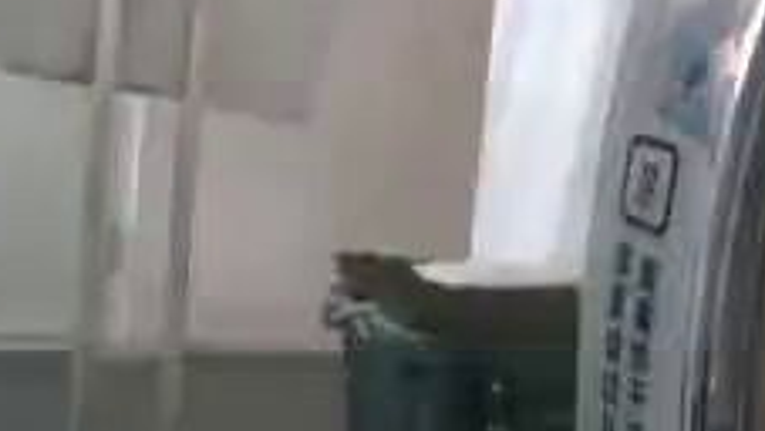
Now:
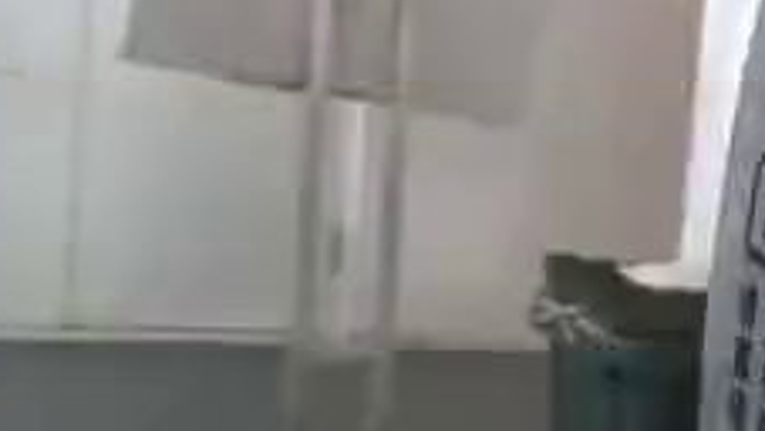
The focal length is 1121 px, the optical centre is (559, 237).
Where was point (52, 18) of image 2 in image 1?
out of view
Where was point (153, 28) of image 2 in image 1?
out of view
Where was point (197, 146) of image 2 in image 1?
out of view
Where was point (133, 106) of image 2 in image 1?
out of view
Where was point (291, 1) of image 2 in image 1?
out of view
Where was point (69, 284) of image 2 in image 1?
out of view
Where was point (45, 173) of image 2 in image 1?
out of view
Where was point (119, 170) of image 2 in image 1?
out of view
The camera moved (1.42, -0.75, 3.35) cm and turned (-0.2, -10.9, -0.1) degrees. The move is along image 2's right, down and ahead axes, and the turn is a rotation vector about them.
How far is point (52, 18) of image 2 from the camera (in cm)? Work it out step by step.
In image 1: out of view, so can't triangulate
Depth by eye: about 269.5 cm
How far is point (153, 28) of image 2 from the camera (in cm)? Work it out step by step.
In image 1: out of view, so can't triangulate
Depth by eye: about 126.3 cm
